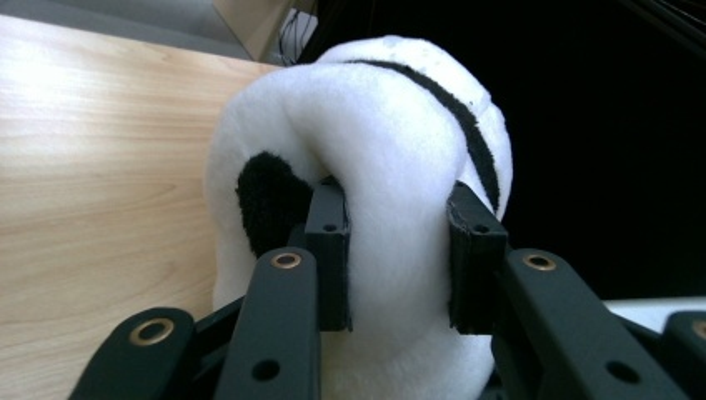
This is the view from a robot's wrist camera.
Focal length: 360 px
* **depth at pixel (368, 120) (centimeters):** 9.1
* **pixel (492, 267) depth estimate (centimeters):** 8.0
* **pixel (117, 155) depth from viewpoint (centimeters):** 25.0
